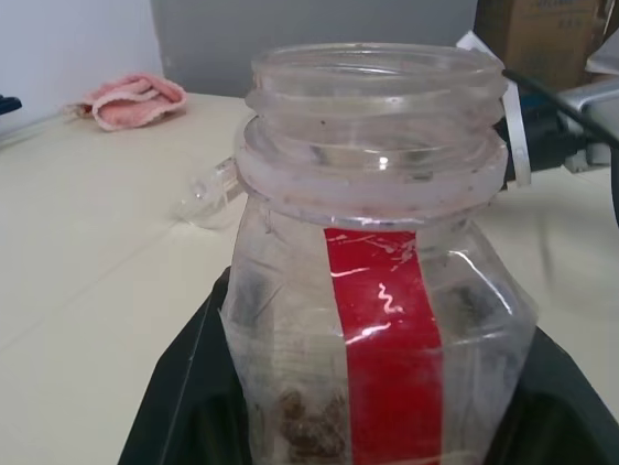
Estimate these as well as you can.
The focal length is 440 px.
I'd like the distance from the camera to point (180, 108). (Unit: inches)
about 28.2 inches
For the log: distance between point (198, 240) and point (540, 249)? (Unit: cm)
about 26.5 centimeters
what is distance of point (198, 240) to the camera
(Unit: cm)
about 35.5 centimeters
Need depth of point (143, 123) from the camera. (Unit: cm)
about 63.9 centimeters
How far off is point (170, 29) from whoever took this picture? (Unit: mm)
about 833 millimeters
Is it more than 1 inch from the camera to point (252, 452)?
yes
